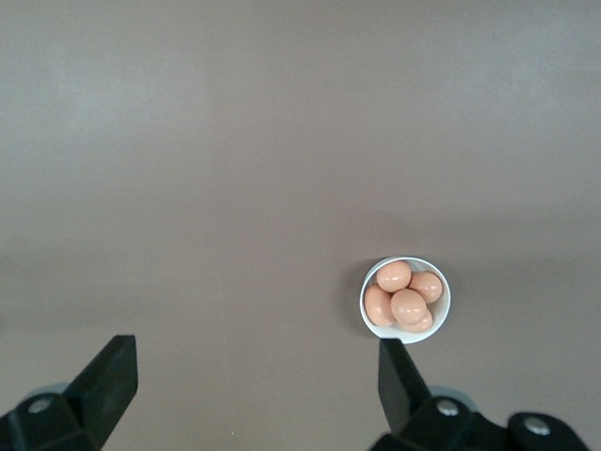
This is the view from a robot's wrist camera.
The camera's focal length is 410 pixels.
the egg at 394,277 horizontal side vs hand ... right
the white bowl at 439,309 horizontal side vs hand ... right
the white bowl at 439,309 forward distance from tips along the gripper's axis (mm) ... 364
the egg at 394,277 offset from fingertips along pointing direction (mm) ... 358
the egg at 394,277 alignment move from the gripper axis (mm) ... 150 to the right; 87 down
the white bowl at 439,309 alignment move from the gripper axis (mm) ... 213 to the right; 133 down
